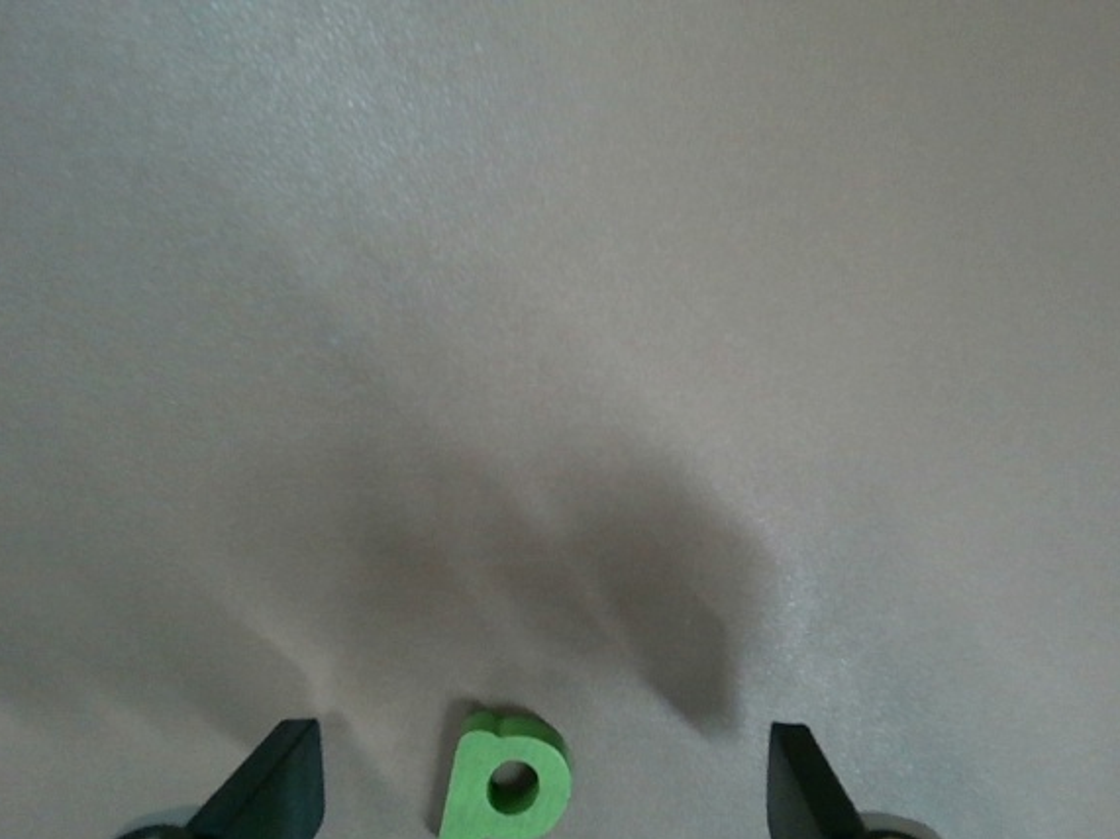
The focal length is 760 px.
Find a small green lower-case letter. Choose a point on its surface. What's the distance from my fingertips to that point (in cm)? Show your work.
Where the fingertips would meet: at (545, 766), depth ≈ 16.4 cm
Small green lower-case letter: at (483, 808), depth ≈ 15.3 cm
Ahead = object depth - fingertip depth = 15.3 - 16.4 = -1.1 cm
Right of the fingertips ≈ -1.2 cm
Down from the fingertips ≈ 0.5 cm
Total distance = √(ahead² + right² + down²) = √((-1.1)² + (-1.2)² + 0.5²) = 1.7 cm
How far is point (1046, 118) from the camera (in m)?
0.15
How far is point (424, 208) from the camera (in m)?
0.14
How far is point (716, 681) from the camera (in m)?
0.16
